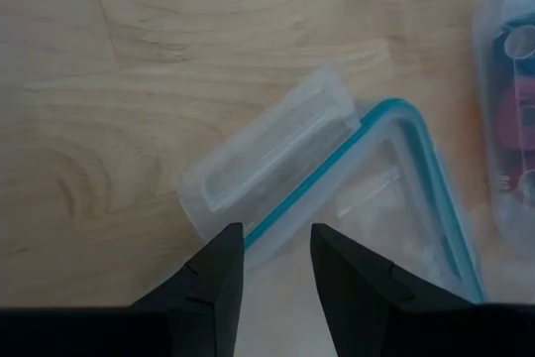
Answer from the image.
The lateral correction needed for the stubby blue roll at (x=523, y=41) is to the right.
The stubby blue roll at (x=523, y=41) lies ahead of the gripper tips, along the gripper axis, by 14 centimetres.
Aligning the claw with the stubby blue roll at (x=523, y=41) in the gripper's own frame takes 17 centimetres to the right and 7 centimetres up.
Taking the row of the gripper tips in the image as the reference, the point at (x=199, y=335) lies below it.
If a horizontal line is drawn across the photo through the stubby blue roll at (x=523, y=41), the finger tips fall below it.
